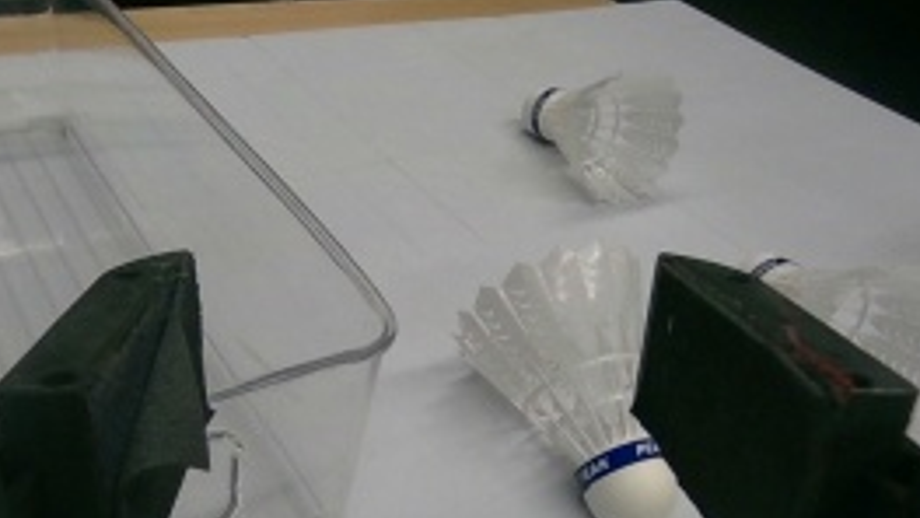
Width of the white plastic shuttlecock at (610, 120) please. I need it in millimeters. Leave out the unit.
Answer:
64
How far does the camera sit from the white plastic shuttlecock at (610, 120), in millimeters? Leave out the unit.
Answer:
358
